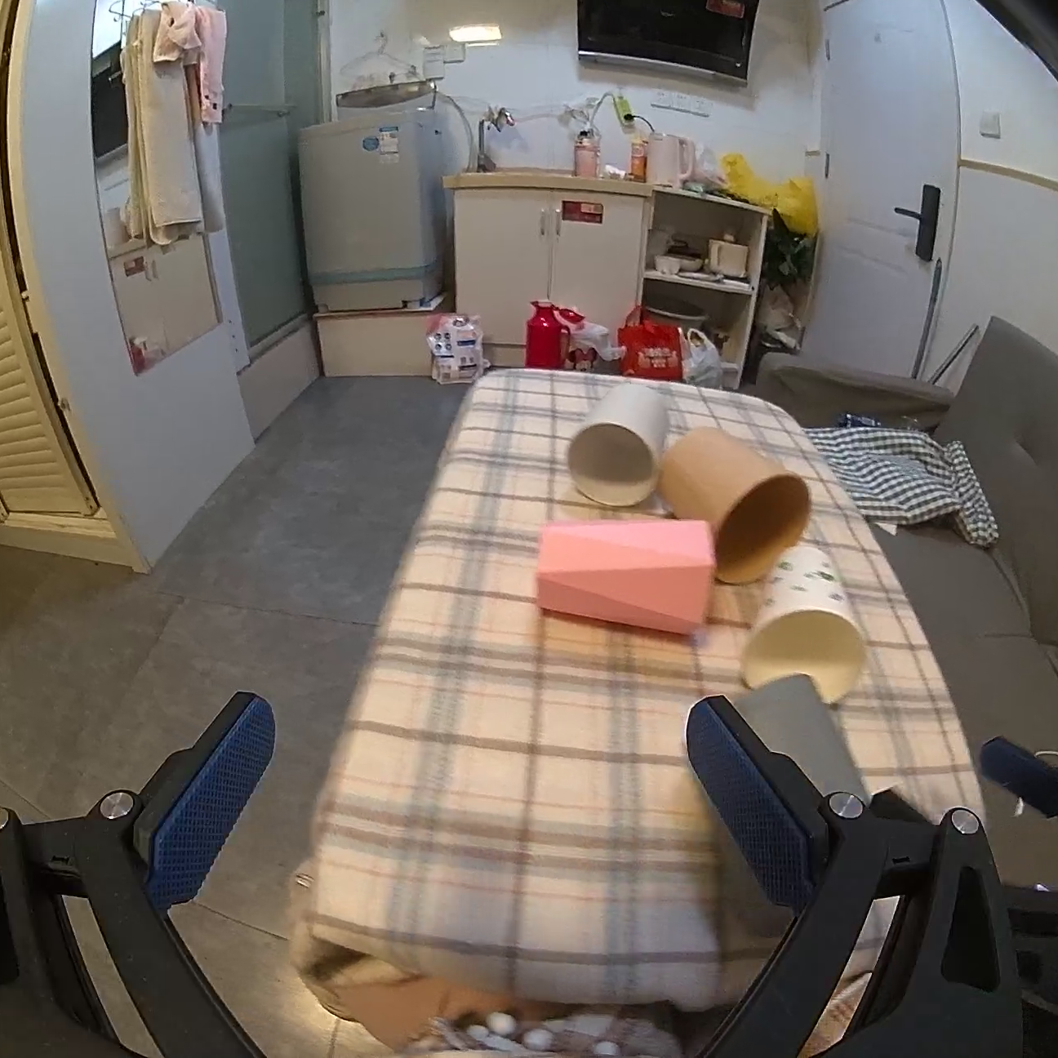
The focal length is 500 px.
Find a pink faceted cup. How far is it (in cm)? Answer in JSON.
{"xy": [624, 575], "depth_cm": 25.6}
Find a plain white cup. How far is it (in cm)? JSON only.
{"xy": [621, 466], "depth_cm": 36.6}
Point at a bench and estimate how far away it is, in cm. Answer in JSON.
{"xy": [515, 780], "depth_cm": 21.9}
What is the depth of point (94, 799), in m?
0.614
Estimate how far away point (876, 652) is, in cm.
25.9
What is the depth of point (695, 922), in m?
0.159
